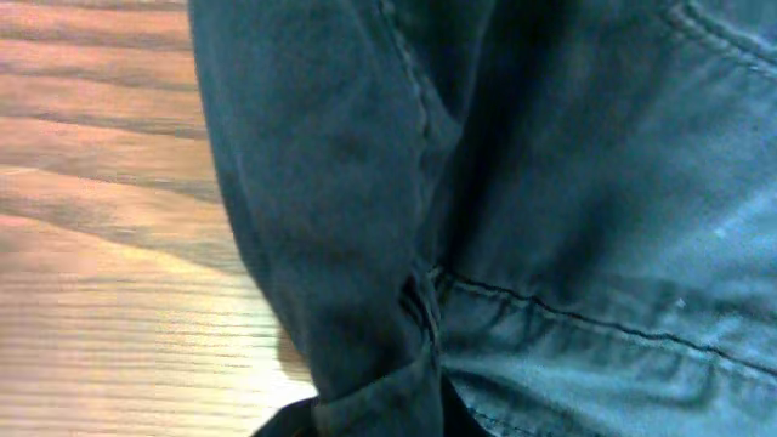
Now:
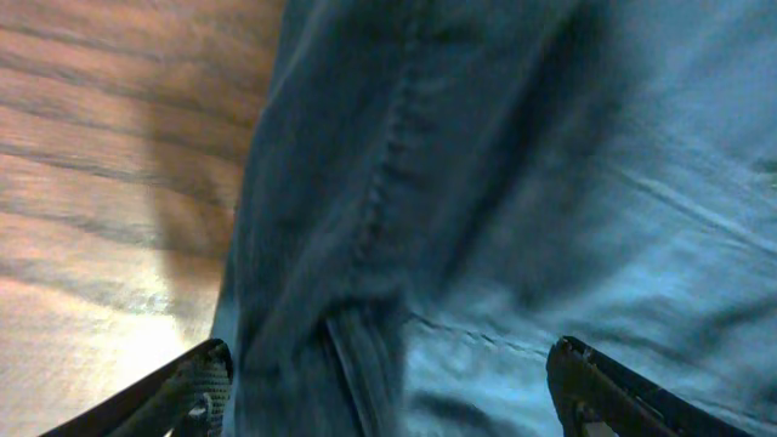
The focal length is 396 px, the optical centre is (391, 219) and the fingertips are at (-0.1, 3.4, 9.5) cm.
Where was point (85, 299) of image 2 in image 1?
[195, 262]
